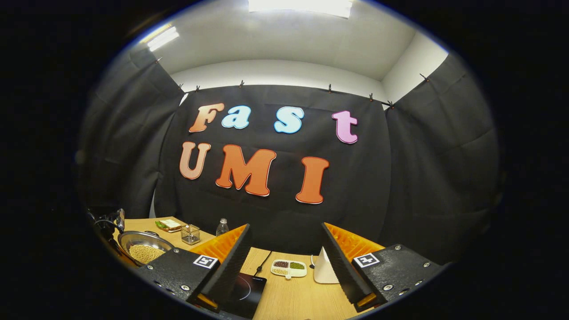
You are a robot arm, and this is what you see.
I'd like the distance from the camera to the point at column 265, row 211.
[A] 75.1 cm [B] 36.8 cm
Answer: [A]
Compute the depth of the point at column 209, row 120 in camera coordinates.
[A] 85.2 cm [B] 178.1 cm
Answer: [A]
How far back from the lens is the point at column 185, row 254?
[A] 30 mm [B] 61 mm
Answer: [B]
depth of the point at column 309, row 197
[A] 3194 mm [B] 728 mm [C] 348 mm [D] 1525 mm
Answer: [B]
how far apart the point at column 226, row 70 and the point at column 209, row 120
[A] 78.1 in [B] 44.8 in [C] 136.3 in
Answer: [B]
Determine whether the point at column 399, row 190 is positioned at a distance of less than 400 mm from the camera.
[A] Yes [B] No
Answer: [B]
